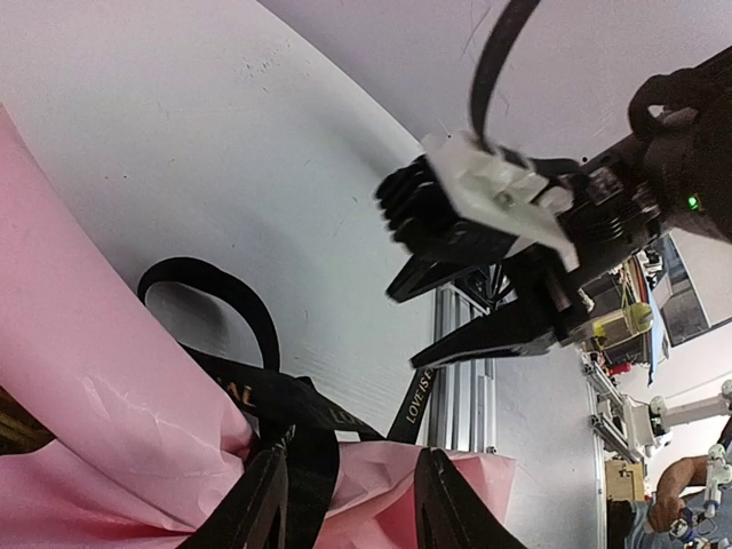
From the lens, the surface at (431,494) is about 0.077 m away.
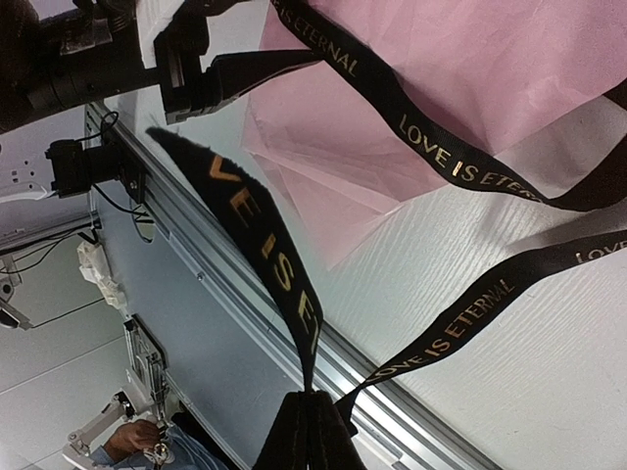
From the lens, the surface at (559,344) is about 0.177 m away.
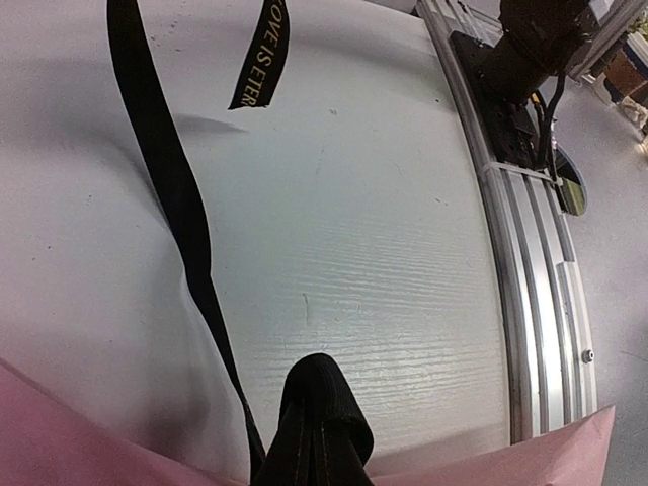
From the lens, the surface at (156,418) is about 0.151 m away.
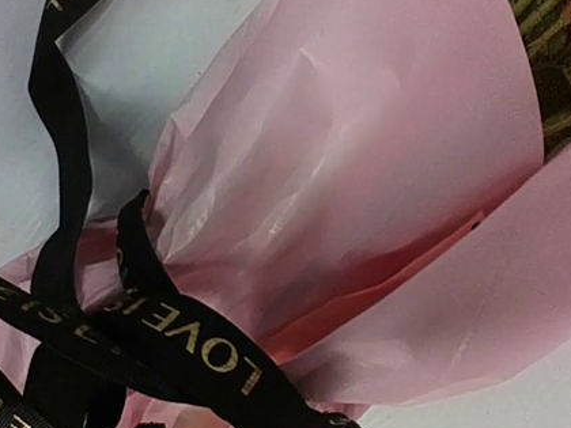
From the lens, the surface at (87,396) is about 0.119 m away.
